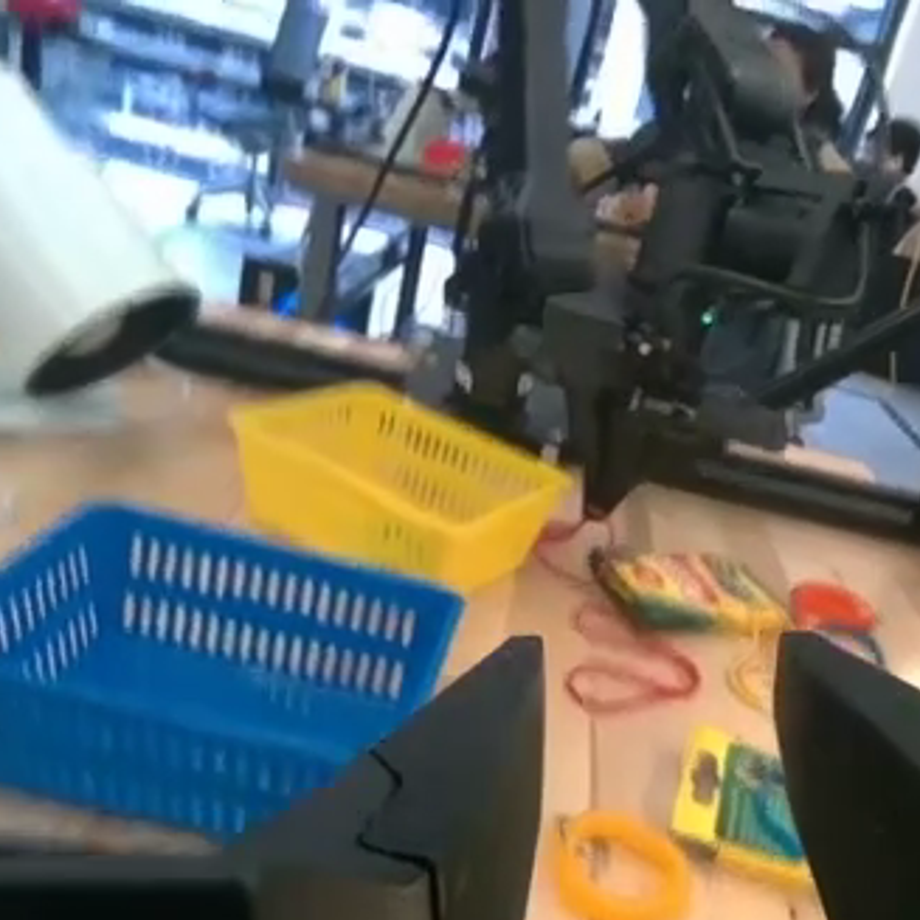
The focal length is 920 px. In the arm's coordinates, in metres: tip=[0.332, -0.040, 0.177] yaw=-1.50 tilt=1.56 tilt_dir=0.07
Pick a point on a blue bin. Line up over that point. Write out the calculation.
Blue bin: pixel (173, 662)
Where the gripper would land: below the image
Offset right in the image ≈ -0.143 m
Offset up in the image ≈ 0.225 m
Image right, in the arm's axes = (cos(yaw), sin(yaw)) = (cos(-1.50), sin(-1.50)) = (0.071, -0.997)
Image up, in the arm's axes = (-sin(yaw), cos(yaw)) = (0.997, 0.071)
Move = offset right × image right + offset up × image up = -0.143 × (0.071, -0.997) + 0.225 × (0.997, 0.071) = (0.214, 0.159) m
Goal = tip + move = (0.332, -0.040) + (0.214, 0.159) = (0.546, 0.119) m
Distance to move = √(0.214² + 0.159²) = 0.267 m
Lined up before the move (within 0.02 m)? 0.267 ≥ 0.02, so no
